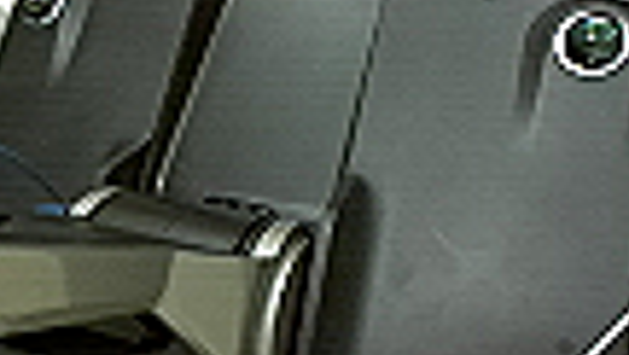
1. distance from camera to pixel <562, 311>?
37.4 centimeters
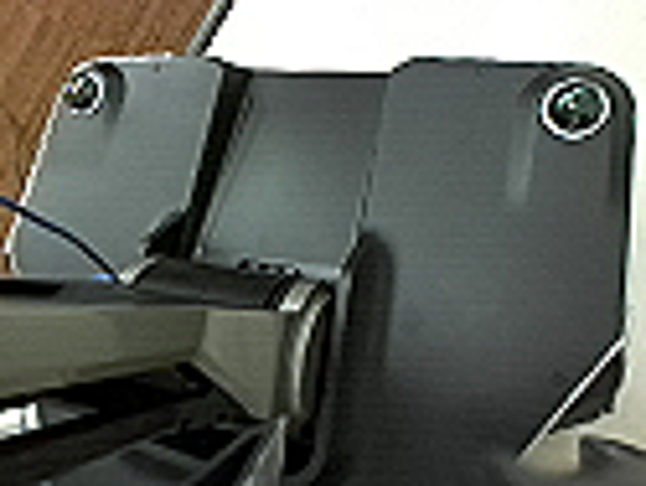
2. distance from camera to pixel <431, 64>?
44.7 centimeters
